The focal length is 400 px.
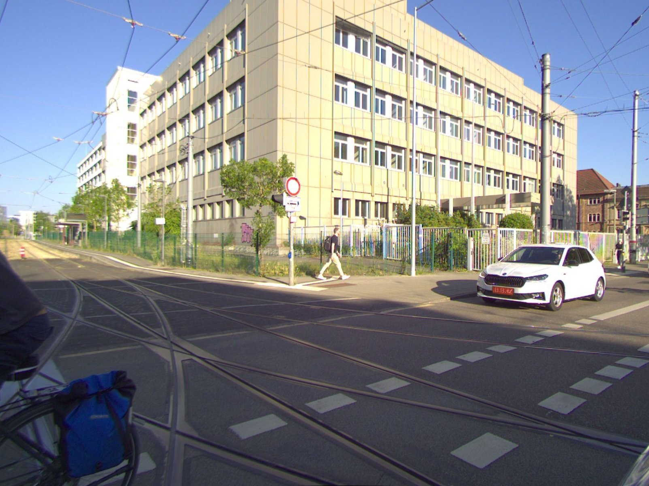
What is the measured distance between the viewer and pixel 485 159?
46.8 metres

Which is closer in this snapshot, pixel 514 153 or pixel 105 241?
pixel 105 241

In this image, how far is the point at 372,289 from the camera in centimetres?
1131

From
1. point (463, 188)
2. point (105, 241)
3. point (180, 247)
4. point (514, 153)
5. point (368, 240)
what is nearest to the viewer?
point (180, 247)

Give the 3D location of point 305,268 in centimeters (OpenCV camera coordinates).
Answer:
(-76, 102, 1666)

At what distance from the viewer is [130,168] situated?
6114 centimetres

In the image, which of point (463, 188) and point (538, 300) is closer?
point (538, 300)

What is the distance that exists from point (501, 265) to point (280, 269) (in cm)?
1009

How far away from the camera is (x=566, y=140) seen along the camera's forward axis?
6107 cm

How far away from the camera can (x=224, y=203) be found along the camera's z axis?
36.9 meters

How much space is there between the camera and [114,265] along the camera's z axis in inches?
845

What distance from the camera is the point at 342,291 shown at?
11086 millimetres

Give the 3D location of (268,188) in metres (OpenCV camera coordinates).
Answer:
(-2.36, -2.23, 17.24)

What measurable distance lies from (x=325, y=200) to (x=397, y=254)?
1198 cm

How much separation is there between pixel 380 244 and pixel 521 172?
36319mm

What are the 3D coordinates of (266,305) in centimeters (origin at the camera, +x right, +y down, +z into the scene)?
(-128, 133, 904)

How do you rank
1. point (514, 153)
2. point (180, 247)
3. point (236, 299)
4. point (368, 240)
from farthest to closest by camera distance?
point (514, 153) > point (368, 240) > point (180, 247) > point (236, 299)

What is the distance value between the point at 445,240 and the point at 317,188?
1483 cm

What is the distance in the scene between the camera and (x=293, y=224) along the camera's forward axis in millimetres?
30663

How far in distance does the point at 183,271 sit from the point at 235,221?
17.7 metres

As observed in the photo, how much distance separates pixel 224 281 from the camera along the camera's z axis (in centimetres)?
1393

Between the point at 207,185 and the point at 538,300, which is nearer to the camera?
the point at 538,300

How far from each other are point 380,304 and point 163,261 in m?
16.7
